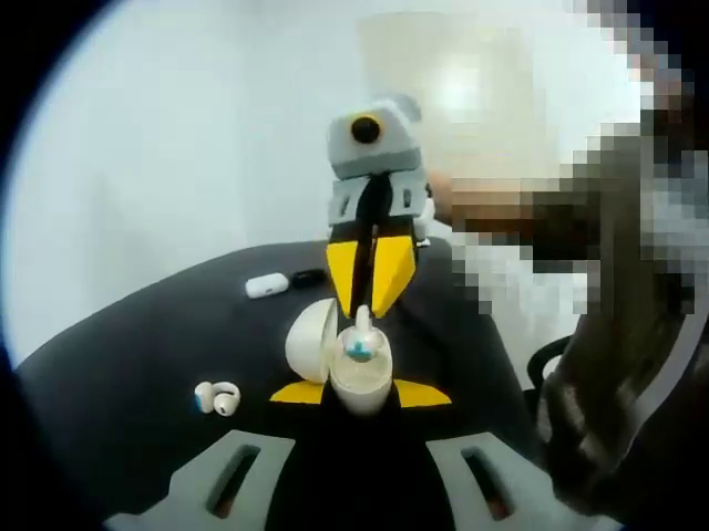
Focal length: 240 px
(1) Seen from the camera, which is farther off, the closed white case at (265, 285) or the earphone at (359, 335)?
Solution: The closed white case
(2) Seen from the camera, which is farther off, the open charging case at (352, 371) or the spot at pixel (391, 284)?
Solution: The spot at pixel (391, 284)
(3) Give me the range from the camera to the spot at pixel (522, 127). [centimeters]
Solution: 48.4 centimeters
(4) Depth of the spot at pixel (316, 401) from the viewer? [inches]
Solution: 3.0 inches
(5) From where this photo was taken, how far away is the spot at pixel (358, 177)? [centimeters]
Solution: 18.7 centimeters
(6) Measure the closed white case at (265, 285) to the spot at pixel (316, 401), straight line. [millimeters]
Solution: 238 millimeters
